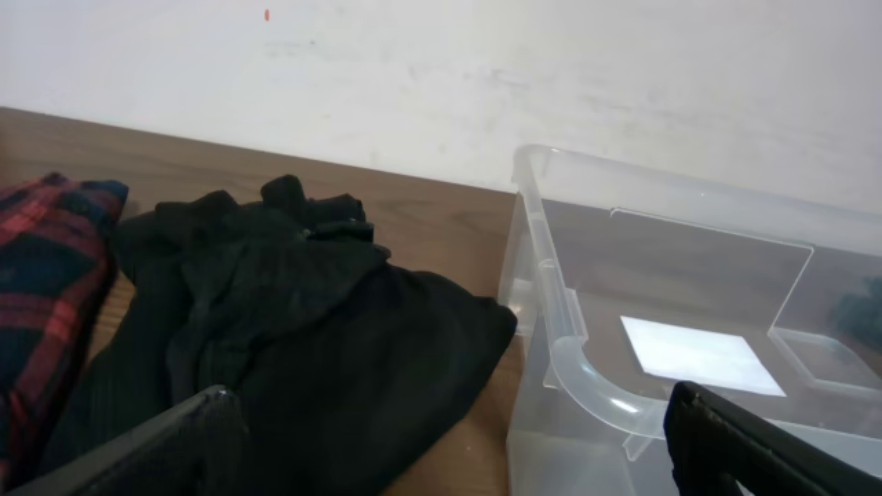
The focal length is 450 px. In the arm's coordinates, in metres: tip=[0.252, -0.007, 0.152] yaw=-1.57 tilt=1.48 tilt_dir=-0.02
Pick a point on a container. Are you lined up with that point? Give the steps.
Container: pixel (684, 277)
Spot straight below the gripper: below the image
Offset right in the image ≈ 0.257 m
Offset up in the image ≈ 0.287 m
Image right, in the arm's axes = (cos(yaw), sin(yaw)) = (cos(-1.57), sin(-1.57)) = (0.001, -1.000)
Image up, in the arm's axes = (-sin(yaw), cos(yaw)) = (1.000, 0.001)
Move = offset right × image right + offset up × image up = 0.257 × (0.001, -1.000) + 0.287 × (1.000, 0.001) = (0.287, -0.257) m
Goal = tip + move = (0.252, -0.007) + (0.287, -0.257) = (0.539, -0.264) m
Length of the move = √(0.287² + (-0.257)²) = 0.385 m
Lined up (within 0.02 m)? 0.385 ≥ 0.02, so no
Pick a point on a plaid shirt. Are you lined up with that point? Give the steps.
Plaid shirt: pixel (59, 212)
Spot straight below the gripper: below the image
Offset right in the image ≈ -0.260 m
Offset up in the image ≈ 0.223 m
Image right, in the arm's axes = (cos(yaw), sin(yaw)) = (cos(-1.57), sin(-1.57)) = (0.001, -1.000)
Image up, in the arm's axes = (-sin(yaw), cos(yaw)) = (1.000, 0.001)
Move = offset right × image right + offset up × image up = -0.260 × (0.001, -1.000) + 0.223 × (1.000, 0.001) = (0.223, 0.260) m
Goal = tip + move = (0.252, -0.007) + (0.223, 0.260) = (0.475, 0.253) m
Length of the move = √(0.223² + 0.260²) = 0.343 m
Lined up (within 0.02 m)? 0.343 ≥ 0.02, so no
